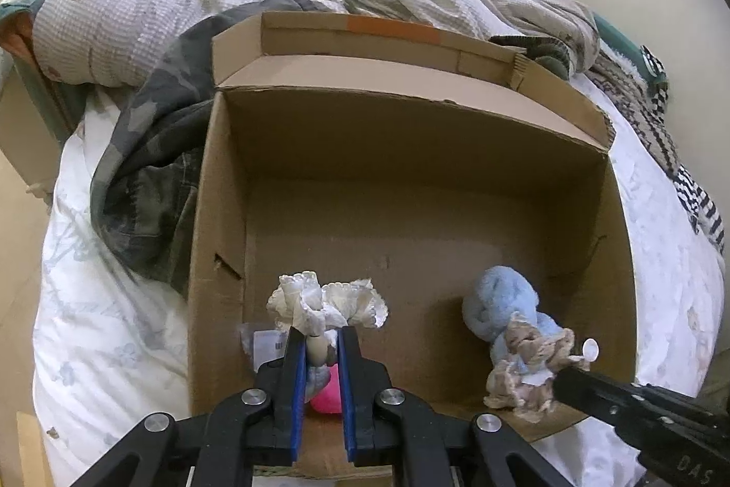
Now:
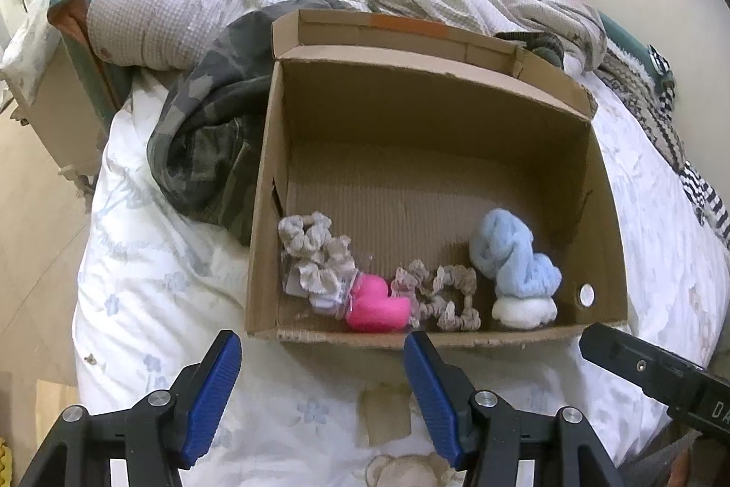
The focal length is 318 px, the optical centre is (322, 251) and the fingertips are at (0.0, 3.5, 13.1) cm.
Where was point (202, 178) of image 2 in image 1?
[145, 234]
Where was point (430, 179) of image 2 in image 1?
[418, 221]
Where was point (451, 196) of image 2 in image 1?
[442, 243]
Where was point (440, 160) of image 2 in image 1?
[429, 196]
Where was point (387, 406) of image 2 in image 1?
out of view
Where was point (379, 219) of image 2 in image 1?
[356, 276]
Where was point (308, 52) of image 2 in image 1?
[264, 72]
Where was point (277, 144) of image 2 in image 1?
[219, 199]
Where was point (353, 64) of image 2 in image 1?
[318, 90]
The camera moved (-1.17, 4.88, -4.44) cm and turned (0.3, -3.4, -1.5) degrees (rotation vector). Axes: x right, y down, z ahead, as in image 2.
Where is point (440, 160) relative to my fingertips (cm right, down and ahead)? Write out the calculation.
In image 1: (429, 196)
Lens distortion: too large to triangulate
Depth ~ 29.1 cm
Right of the camera ~ 11.7 cm
Down from the camera ~ -9.0 cm
Offset = (right, down, depth) - fingertips = (11.7, -9.0, 29.1) - (0.0, 3.5, 13.1) = (11.7, -12.5, 16.0) cm
Would the fingertips close on that exact spot? no
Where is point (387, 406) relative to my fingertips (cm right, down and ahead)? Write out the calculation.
In image 1: out of view, so can't triangulate
Depth ~ 20.8 cm
Right of the camera ~ 4.7 cm
Down from the camera ~ 11.3 cm
Offset = (right, down, depth) - fingertips = (4.7, 11.3, 20.8) - (0.0, 3.5, 13.1) = (4.7, 7.8, 7.7) cm
Would the fingertips close on that exact spot? no
